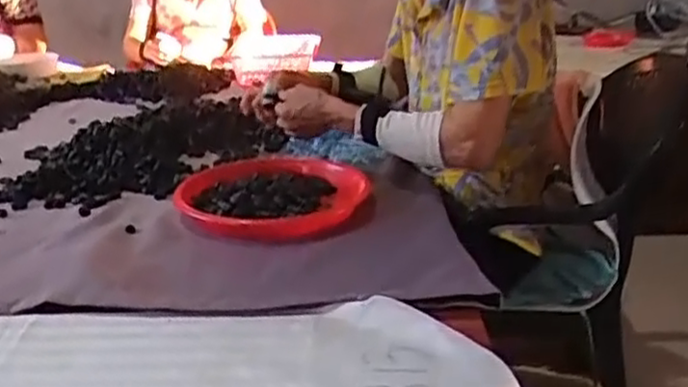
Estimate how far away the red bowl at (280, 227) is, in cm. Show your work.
Opposite edges: (174, 191), (365, 200)
True size ~ 23.4 cm
Size in pixels = sqrt((365 - 174)**2 + (200 - 191)**2) = 191 px
Focal length ~ 730 px
Depth = focal length * true size / size in pixels = 730 * 23.4 / 191 = 89.4 cm
